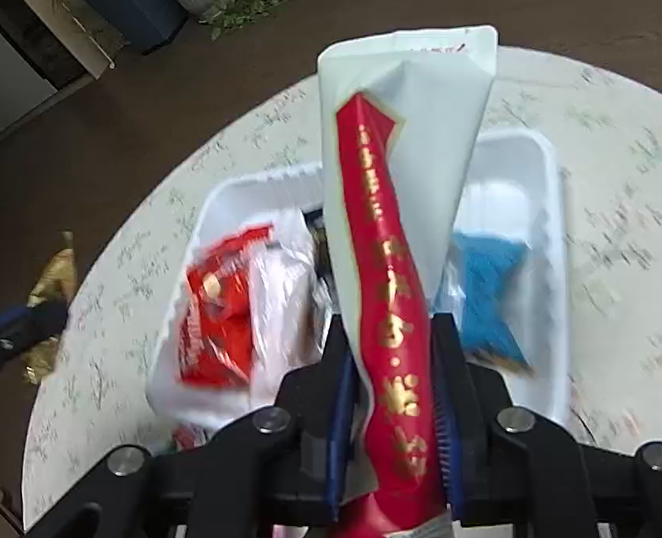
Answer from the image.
Measured from the camera, the point at (191, 434) is 0.305 meters away.
The direct distance between the point at (577, 133) and the point at (380, 408) works out to 0.266 meters.
The camera sees the point at (577, 133) at a depth of 0.274 meters.
The point at (657, 107) sits 0.248 meters from the camera.
The segment joining the point at (191, 434) and the point at (216, 77) has a length of 1.687 meters.
